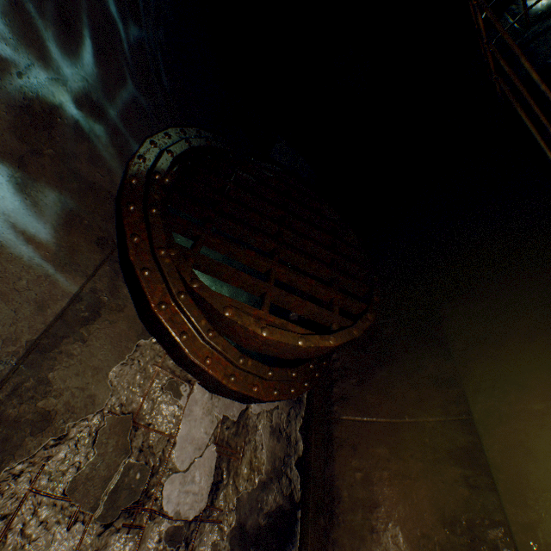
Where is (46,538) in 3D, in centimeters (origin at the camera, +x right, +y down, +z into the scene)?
(-104, 119, 125)

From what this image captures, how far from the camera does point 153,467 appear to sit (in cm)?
170

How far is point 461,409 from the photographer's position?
2.67m

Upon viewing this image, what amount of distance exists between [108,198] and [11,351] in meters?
1.11

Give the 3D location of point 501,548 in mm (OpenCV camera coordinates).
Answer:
(1647, 1992, 2008)

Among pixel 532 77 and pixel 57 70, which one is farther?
pixel 532 77

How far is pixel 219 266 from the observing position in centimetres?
229

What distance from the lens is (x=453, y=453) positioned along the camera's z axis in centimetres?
250

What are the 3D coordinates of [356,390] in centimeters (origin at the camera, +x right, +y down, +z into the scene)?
(96, 135, 324)

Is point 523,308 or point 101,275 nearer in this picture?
point 101,275

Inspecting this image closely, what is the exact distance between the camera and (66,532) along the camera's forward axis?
1.31 m

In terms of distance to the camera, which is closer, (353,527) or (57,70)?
(57,70)

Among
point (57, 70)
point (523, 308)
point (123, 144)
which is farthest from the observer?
point (523, 308)

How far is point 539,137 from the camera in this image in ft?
10.8

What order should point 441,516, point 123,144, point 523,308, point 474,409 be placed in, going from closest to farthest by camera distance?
1. point 123,144
2. point 441,516
3. point 474,409
4. point 523,308

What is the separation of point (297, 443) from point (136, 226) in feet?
8.24

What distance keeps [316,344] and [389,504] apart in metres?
1.68

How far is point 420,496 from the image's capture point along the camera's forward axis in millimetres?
2432

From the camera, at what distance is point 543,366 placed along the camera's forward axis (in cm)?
256

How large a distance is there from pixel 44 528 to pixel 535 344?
3905mm

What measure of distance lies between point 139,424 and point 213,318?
0.80 metres

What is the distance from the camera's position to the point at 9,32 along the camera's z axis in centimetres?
134

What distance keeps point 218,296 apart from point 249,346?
0.48m
